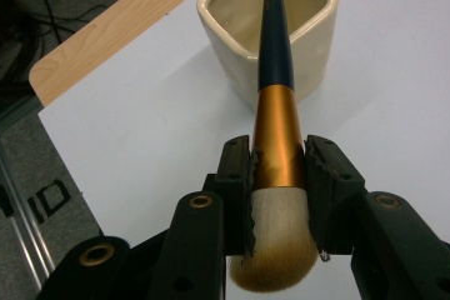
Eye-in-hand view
1. I'm about to grab the gold ferrule at [276, 140]. How wide is it? Answer in a sentence.
My estimate is 1.8 cm.
2. Who is nearer to the camera, the makeup brush at [271, 270] or the cream square cup at [231, 16]? Answer in a sentence.
Pretty sure it's the makeup brush.
3. Tell me the distance between the camera and the gold ferrule at [276, 140]. Tell me briefly.
Maybe 9.9 cm.
